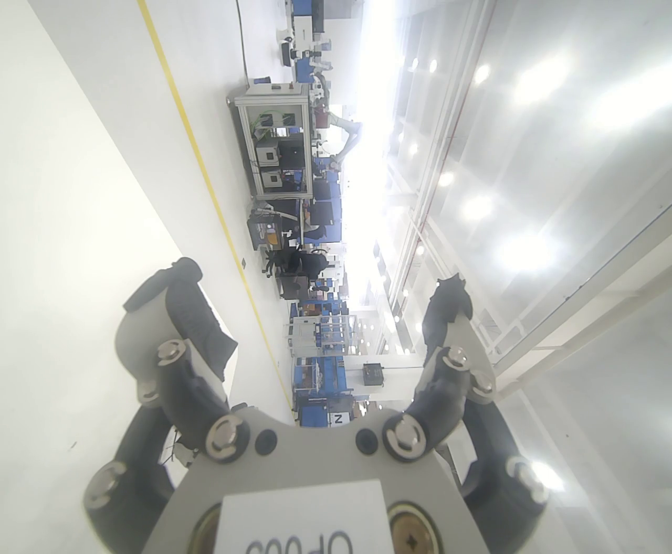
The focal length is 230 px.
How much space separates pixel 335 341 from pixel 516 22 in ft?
27.100

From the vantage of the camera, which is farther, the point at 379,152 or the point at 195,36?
the point at 379,152

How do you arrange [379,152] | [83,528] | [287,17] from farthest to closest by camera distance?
[379,152] > [287,17] > [83,528]

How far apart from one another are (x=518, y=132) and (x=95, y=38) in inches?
262.24

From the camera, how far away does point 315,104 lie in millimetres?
3172

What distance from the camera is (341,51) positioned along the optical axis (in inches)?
263.01

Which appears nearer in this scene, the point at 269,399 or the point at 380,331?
the point at 269,399

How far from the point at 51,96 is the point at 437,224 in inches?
337.76

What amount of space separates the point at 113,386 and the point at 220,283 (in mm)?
2054

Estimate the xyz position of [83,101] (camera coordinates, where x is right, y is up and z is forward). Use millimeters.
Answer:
(-347, 252, 339)

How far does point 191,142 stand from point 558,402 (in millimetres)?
8091

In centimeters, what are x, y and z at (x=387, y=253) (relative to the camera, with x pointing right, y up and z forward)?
(242.4, 81.4, 877.7)

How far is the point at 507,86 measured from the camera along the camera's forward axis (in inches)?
197.38

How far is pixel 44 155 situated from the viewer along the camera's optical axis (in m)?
0.290

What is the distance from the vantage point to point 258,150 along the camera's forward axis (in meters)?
2.995

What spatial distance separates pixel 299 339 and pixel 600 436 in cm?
643.2

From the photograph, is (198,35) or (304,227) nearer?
(198,35)

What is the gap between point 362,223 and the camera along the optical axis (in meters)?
7.415

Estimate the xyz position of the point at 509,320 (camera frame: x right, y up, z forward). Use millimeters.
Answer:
(4551, -1112, 5722)

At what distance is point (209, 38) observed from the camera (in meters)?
2.222

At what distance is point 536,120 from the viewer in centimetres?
454.3

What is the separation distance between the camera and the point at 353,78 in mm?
7046

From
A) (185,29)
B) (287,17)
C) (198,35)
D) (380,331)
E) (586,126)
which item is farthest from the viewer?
(380,331)
